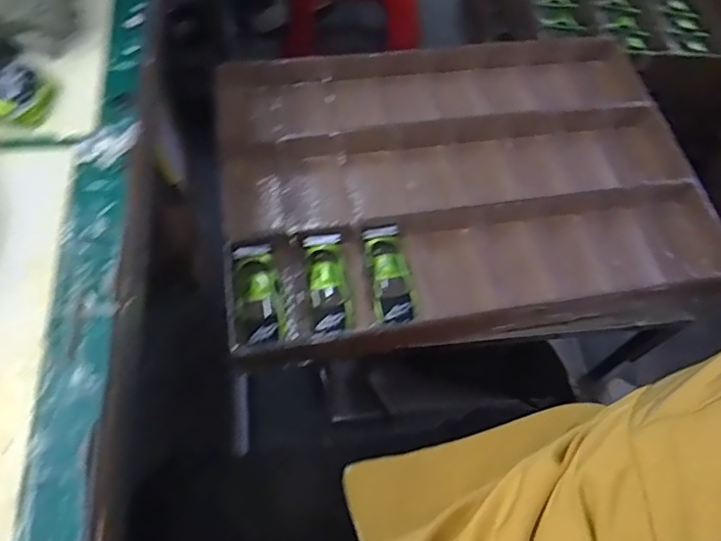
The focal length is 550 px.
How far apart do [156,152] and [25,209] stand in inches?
24.55

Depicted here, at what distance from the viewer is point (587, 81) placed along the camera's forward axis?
2.881 feet

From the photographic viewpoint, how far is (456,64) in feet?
2.83

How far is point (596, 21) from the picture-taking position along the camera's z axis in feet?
4.13

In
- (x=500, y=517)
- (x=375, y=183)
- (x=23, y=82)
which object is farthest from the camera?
(x=375, y=183)

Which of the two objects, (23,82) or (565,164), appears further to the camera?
(565,164)

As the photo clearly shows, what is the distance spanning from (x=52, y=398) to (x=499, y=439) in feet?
1.18

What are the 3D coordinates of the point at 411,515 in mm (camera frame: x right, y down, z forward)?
(44, 207, 461)

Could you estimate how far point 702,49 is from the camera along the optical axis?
1.22 meters

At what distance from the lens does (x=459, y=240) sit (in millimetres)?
713

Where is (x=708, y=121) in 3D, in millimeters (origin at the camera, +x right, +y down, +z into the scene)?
(936, -401, 1420)

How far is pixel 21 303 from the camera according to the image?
0.35 meters

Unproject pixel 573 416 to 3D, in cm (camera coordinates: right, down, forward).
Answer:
(19.7, 13.4, 49.5)

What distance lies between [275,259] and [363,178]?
189 mm

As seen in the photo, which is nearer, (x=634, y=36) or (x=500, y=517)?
(x=500, y=517)

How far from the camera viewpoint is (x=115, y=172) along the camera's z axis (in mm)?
395

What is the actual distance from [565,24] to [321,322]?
40.13 inches

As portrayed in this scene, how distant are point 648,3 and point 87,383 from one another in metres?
1.48

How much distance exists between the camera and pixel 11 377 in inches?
12.78

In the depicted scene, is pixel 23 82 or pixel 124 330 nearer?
pixel 124 330

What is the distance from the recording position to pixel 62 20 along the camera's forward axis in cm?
44.0

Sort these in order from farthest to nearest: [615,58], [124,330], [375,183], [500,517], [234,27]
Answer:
[234,27] → [615,58] → [375,183] → [124,330] → [500,517]

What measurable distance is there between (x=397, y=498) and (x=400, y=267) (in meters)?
0.29
